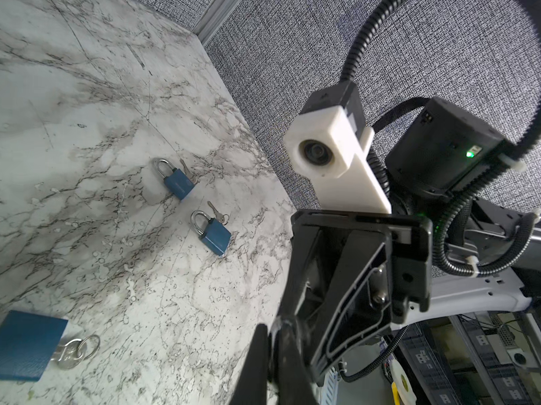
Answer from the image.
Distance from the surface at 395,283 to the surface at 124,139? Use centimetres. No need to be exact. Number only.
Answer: 35
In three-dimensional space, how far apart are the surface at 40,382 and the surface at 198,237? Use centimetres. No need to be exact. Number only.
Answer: 20
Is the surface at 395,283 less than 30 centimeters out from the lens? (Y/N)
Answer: Y
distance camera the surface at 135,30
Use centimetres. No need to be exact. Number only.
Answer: 44
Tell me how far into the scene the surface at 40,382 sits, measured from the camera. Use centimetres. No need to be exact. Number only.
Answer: 16
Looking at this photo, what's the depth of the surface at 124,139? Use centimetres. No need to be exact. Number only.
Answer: 31
